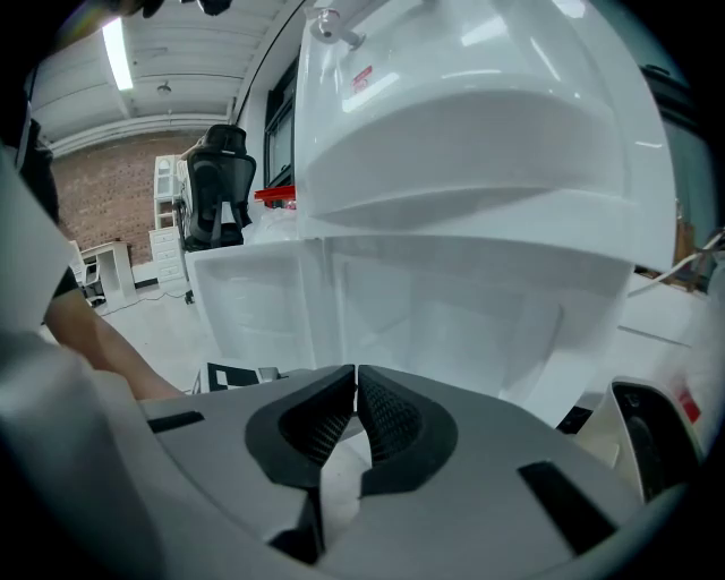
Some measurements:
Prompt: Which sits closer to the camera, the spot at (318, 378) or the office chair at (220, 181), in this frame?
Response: spot at (318, 378)

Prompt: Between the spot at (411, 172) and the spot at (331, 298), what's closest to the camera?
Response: spot at (411, 172)

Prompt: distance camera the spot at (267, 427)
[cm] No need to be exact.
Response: 4

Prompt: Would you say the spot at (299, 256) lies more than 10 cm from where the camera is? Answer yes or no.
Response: yes

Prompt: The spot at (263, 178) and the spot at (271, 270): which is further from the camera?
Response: spot at (263, 178)

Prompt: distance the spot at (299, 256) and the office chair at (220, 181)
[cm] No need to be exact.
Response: 128

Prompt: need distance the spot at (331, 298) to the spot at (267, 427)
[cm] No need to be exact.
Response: 21

